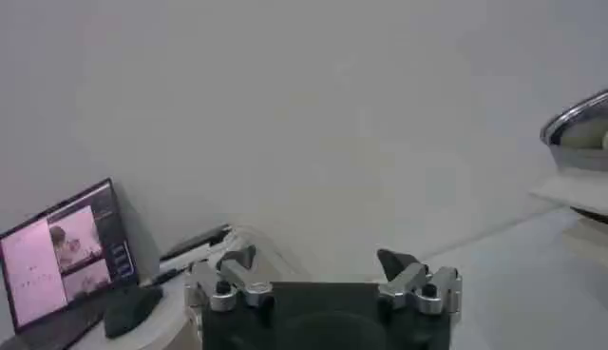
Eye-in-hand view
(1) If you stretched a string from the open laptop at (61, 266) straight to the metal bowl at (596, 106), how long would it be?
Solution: about 104.9 centimetres
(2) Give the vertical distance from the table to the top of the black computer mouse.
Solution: about 25.9 centimetres
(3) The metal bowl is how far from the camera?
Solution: about 38.5 centimetres
